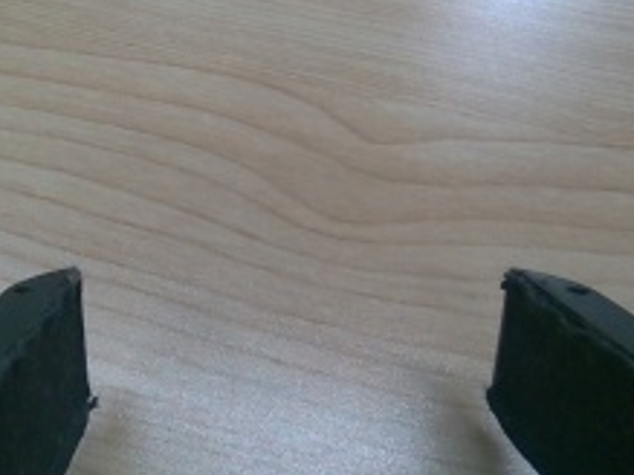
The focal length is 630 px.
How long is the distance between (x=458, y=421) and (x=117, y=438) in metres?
0.060

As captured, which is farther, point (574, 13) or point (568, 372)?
point (574, 13)

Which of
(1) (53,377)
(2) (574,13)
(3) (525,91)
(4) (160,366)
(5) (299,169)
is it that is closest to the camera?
(1) (53,377)

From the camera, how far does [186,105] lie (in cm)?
15.4

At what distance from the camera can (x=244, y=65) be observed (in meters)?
0.164

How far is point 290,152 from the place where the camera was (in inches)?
5.81

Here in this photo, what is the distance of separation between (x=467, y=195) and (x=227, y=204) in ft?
0.173

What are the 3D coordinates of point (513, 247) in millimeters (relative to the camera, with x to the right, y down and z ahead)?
(40, 2, 137)

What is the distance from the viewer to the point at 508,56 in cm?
17.3

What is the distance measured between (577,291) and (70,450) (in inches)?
3.08

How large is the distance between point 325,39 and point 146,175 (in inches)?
2.54

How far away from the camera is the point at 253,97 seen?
0.157 metres

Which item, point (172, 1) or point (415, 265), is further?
point (172, 1)

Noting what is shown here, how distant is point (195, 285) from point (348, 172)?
0.045 m

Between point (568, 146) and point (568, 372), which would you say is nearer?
point (568, 372)

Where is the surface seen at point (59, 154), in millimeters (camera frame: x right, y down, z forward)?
(-60, -19, 141)

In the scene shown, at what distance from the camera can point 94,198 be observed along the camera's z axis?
0.135 m

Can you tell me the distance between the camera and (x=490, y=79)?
16.7 cm

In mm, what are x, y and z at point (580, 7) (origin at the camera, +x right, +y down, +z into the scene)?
(72, -63, 187)

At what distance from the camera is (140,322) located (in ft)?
0.388

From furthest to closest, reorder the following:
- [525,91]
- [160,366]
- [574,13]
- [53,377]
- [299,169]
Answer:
[574,13] → [525,91] → [299,169] → [160,366] → [53,377]

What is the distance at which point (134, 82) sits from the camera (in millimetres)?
157
